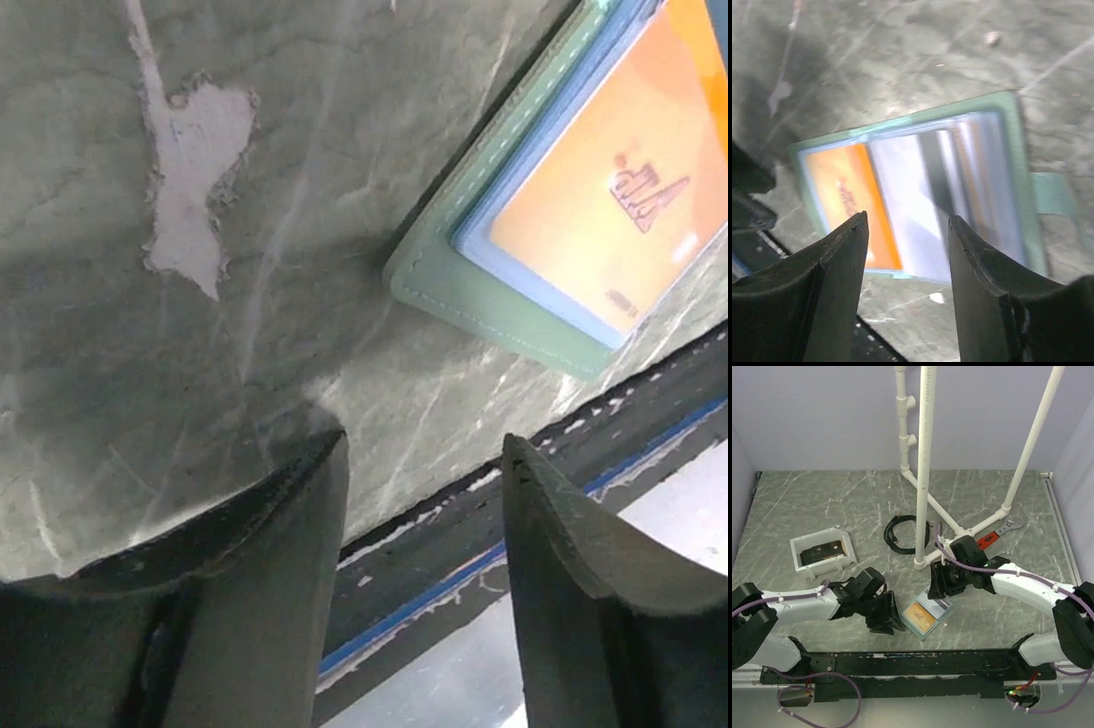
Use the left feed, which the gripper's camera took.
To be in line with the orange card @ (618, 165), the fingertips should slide 39 millimeters right.
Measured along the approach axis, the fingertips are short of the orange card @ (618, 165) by 32 millimeters.
